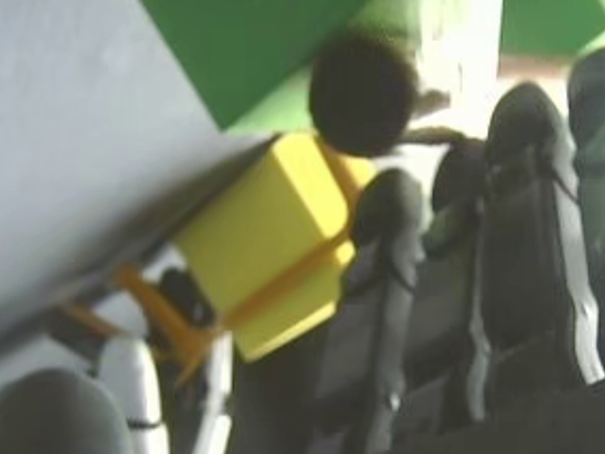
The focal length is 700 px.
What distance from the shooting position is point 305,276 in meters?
0.483

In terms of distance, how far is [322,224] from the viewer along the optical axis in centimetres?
47.3

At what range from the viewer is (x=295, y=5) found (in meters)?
0.171

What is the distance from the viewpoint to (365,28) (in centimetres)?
16.9
